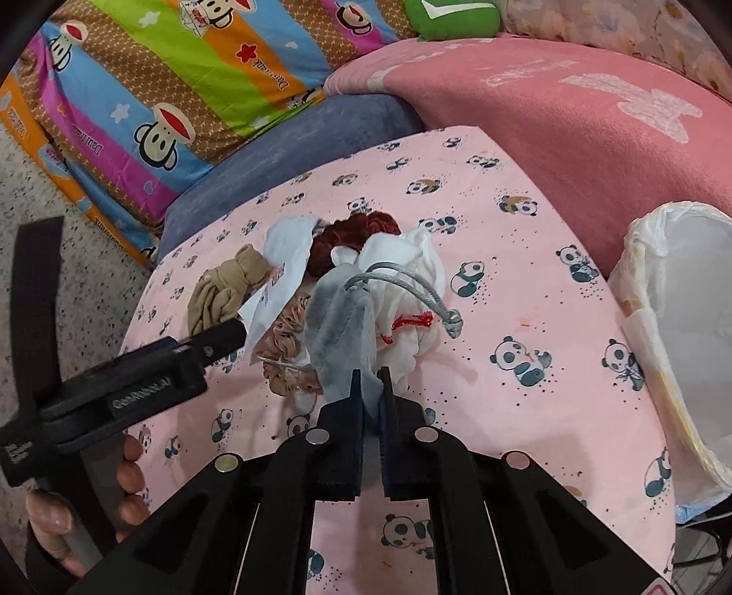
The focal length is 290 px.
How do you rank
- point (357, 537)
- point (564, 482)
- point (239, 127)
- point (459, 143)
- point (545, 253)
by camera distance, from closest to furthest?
point (564, 482) → point (357, 537) → point (545, 253) → point (459, 143) → point (239, 127)

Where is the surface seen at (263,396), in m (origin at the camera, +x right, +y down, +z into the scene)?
(-0.079, 0.075, 0.203)

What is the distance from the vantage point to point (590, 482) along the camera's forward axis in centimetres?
9.1

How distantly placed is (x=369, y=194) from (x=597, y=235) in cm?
31.1

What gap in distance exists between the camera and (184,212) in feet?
1.964

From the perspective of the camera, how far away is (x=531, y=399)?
0.133 meters

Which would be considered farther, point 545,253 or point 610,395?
point 545,253

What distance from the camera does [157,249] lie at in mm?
827

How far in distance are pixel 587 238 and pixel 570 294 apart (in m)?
0.256

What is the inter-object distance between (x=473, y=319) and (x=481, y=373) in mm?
37

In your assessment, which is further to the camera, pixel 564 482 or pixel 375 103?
pixel 375 103

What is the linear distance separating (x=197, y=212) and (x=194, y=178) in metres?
0.336

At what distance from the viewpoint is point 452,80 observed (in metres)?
0.389

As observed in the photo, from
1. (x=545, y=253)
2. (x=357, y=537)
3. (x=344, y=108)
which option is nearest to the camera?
(x=357, y=537)

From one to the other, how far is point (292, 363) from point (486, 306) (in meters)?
0.132

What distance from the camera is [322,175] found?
0.385m

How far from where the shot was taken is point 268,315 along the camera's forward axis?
198 mm

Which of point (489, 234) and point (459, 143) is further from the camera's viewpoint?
point (459, 143)

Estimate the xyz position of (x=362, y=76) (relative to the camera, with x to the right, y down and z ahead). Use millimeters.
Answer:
(-12, -614, 639)

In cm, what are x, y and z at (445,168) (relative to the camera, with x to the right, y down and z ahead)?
(8.5, -14.1, 28.8)

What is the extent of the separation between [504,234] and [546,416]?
0.139 m

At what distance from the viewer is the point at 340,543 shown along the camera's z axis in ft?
0.399

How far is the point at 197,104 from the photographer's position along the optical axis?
61.6 cm
